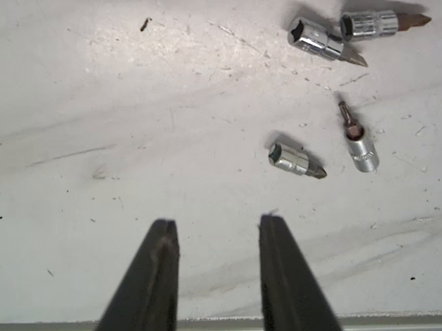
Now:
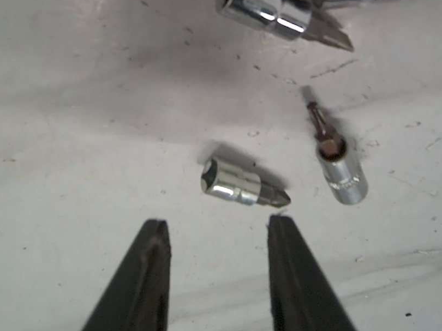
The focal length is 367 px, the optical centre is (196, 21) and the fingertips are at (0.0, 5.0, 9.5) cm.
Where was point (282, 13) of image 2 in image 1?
[327, 45]
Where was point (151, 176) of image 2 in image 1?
[232, 158]
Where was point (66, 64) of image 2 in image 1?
[191, 79]
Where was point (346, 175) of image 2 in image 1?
[365, 151]
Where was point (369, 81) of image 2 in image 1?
[376, 87]
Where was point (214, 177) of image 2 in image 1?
[279, 155]
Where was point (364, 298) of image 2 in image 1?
[378, 262]
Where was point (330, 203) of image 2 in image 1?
[352, 177]
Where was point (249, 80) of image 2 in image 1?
[301, 88]
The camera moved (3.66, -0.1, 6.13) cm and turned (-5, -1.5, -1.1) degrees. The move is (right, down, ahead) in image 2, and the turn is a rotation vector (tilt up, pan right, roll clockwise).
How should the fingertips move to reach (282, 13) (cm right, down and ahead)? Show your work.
Match in image 1: (327, 45)
Lens distortion: small
Corrected for the turn = (327, 45) rotated by (5, 1.5, 1.1) degrees = (337, 16)
Shift in x = 337 - 282 = 55 px
Pixels from centre = 337 - 196 = 141 px
Depth = (focal length × move right - pixels from centre × move ahead) / shift = (367 × 3.66 - 141 × 6.13) / 55 = (1343.22 - 864.33) / 55 = 478.89 / 55 = 8.7 cm
Right of the camera = (x - centre x) × depth / focal length = (282 - 196) × 8.7 / 367 = 2.0 cm
Down from the camera = (y - centre y) × depth / focal length = (13 - 21) × 8.7 / 367 = -0.2 cm
From the fingertips = (right, down, depth) - fingertips = (2.0, -0.2, 8.7) - (0.0, 5.0, 9.5) = (2.0, -5.2, -0.8) cm
Is that point where the fingertips would close? no
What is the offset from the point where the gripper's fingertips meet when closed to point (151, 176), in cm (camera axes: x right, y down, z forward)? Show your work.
Match in image 1: (232, 158)
Lens distortion: small
Corrected for the turn = (232, 158) rotated by (5, 1.5, 1.1) degrees = (238, 124)
Shift in x = 238 - 151 = 87 px
Pixels from centre = 238 - 196 = 42 px
Depth = (focal length × move right - pixels from centre × move ahead) / shift = (367 × 3.66 - 42 × 6.13) / 87 = (1343.22 - 257.46) / 87 = 1085.76 / 87 = 12.5 cm
Right of the camera ≈ -1.5 cm
Down from the camera ≈ 4.9 cm
From the fingertips = (right, down, depth) - fingertips = (-1.5, 4.9, 12.5) - (0.0, 5.0, 9.5) = (-1.5, -0.1, 3.0) cm
Is that point where the fingertips would close? no
